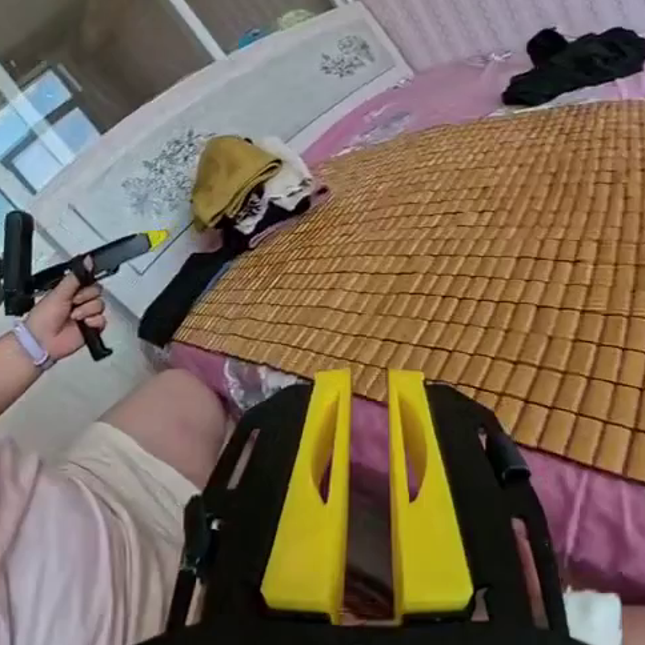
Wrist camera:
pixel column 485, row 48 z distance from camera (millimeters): 1545
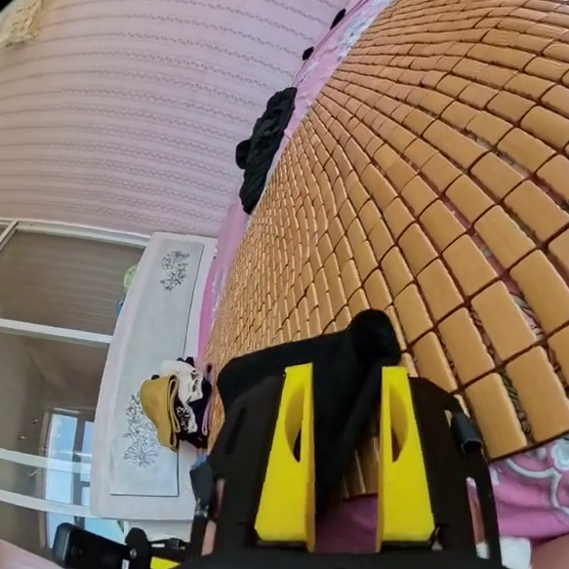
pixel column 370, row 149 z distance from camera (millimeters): 294
